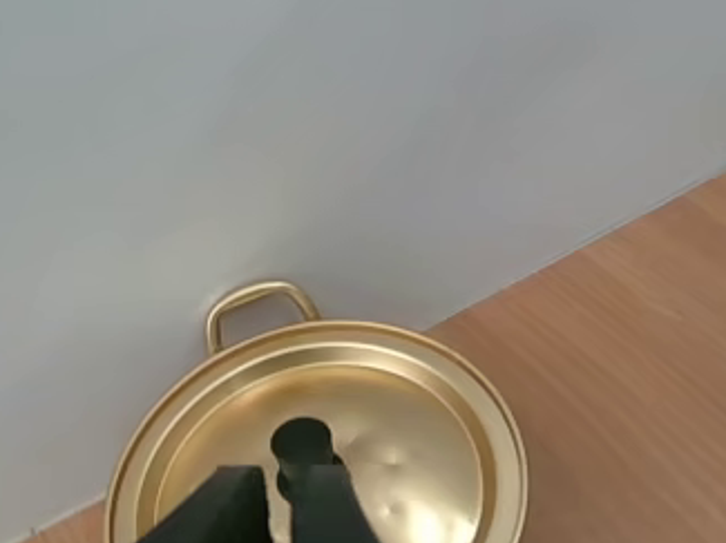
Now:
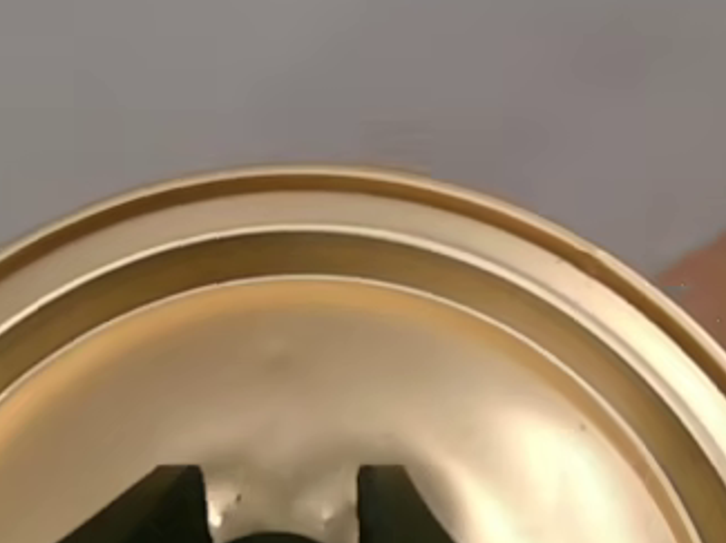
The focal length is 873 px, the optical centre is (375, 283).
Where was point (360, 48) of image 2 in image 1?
[323, 5]
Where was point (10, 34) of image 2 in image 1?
out of view
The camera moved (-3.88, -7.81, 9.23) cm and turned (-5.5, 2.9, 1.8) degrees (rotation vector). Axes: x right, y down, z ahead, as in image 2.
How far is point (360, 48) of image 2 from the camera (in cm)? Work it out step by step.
In image 1: (323, 5)
Lens distortion: small
Corrected for the turn = (323, 5) rotated by (5.5, -2.9, -1.8) degrees = (265, -89)
Shift in y = -89 - 48 = -137 px
Pixels from centre = -89 - 283 = -372 px
Depth = (focal length · move down - pixels from centre · move ahead) / shift = (873 · (-7.81) - (-372) · 9.23) / (-137) = (-6818.13 - (-3433.56)) / (-137) = -3384.57 / (-137) = 24.7 cm
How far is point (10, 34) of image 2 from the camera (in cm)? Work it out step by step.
In image 1: out of view, so can't triangulate
Estimated depth ≈ 19.0 cm
